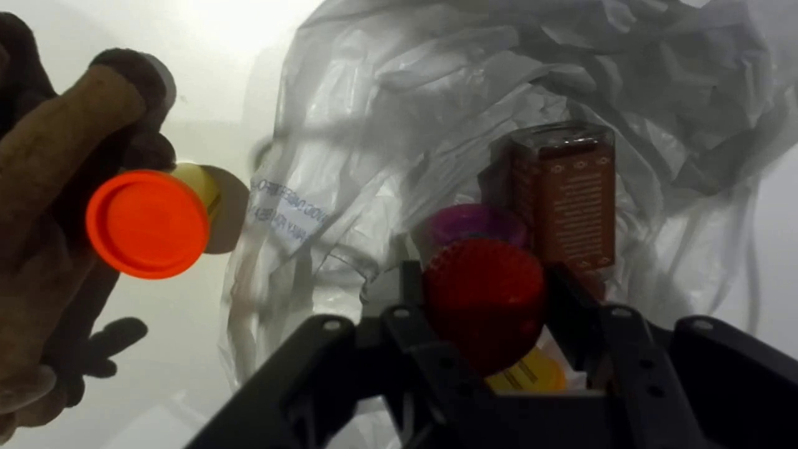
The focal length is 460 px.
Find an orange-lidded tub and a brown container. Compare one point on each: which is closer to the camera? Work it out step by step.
Orange-lidded tub: pixel (149, 225), depth ≈ 21.0 cm
Brown container: pixel (567, 205), depth ≈ 23.3 cm
Depths: 21.0 < 23.3
Answer: orange-lidded tub
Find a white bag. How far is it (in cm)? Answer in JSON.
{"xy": [442, 106], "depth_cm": 23.7}
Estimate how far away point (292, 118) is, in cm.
20.8
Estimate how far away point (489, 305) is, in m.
0.141
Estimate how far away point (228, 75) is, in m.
0.243
